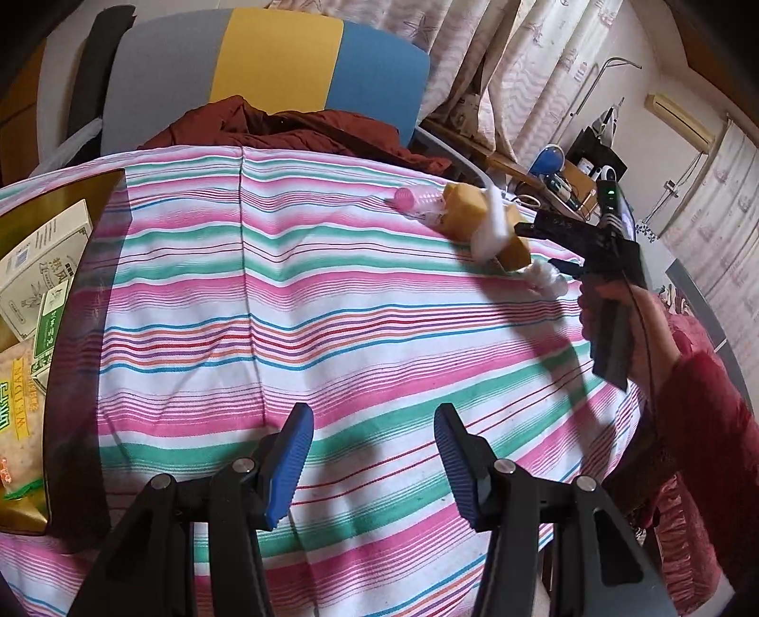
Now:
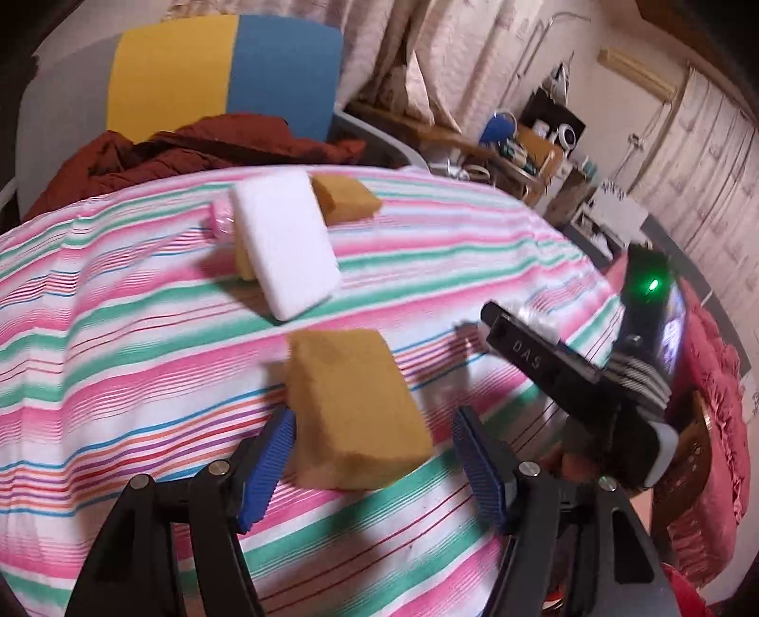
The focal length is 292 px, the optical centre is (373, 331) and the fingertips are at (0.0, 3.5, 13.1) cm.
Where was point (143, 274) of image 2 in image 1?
[350, 215]
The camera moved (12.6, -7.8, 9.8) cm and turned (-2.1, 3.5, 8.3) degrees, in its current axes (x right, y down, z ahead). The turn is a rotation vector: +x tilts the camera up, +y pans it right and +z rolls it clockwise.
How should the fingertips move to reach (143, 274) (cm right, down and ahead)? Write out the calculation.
Match in image 1: (350, 215)
Lens distortion: too large to triangulate
Estimated depth ≈ 17.7 cm
Right of the camera ≈ -18.3 cm
Down from the camera ≈ -4.5 cm
From the fingertips = (right, down, depth) - fingertips = (-18.3, -4.5, 17.7) - (0.0, 3.5, 13.1) = (-18.3, -8.0, 4.6) cm
Would closing now pinch that exact spot? no
